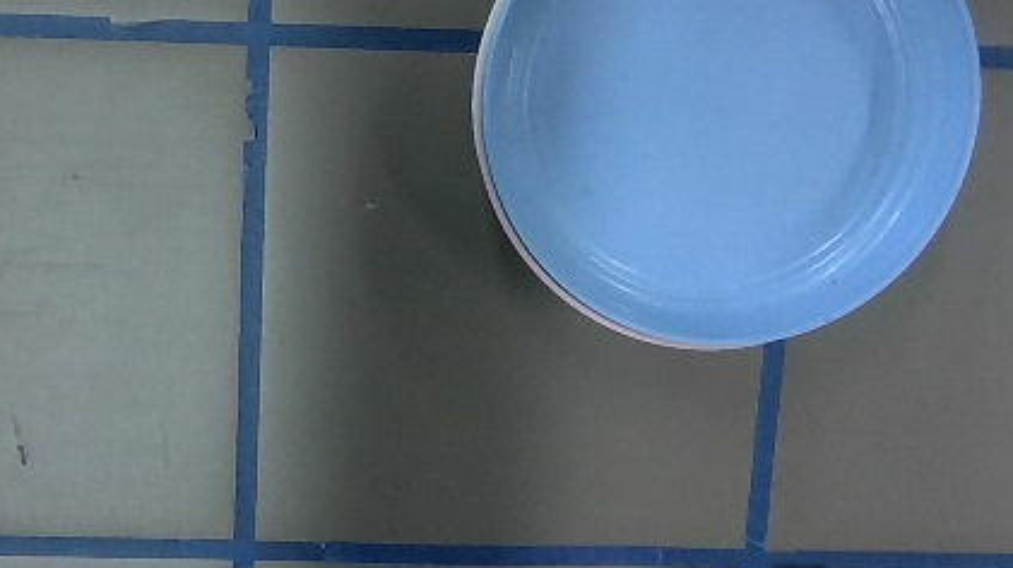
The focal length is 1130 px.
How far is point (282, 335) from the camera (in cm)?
52.7
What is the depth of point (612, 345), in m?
0.532
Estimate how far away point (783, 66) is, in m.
0.498
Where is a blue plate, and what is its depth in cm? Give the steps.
Position in the image: (727, 83)
Endpoints: (484, 168), (970, 29)
Span in pixels = √((970 - 484)² + (168 - 29)²) = 505 px
True span ≈ 21.3 cm
Distance from the camera = focal length · true span / span in pixels = 1130 · 21.3 / 505 = 47.7 cm
